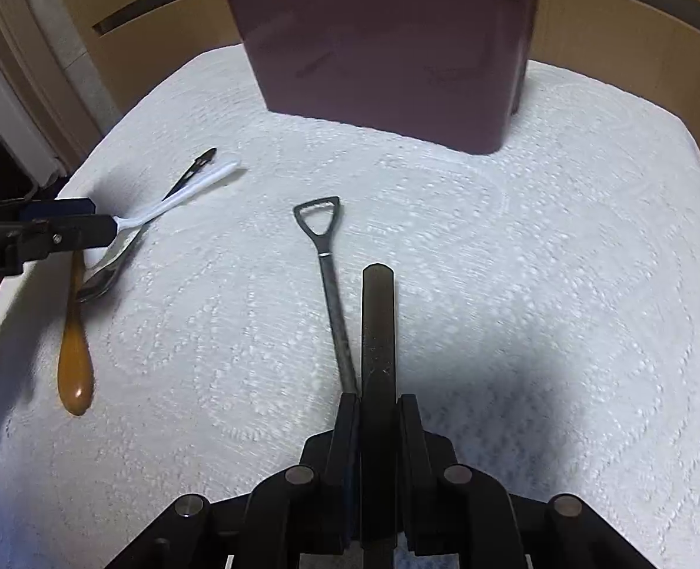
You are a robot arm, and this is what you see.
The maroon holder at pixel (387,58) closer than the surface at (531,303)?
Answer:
No.
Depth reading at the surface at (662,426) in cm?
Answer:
10.1
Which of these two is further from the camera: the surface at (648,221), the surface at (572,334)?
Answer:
surface at (648,221)
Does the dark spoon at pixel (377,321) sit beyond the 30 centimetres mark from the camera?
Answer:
No.
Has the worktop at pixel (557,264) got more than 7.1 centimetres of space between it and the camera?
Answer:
Yes.
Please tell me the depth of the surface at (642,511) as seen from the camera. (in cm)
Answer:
8.6
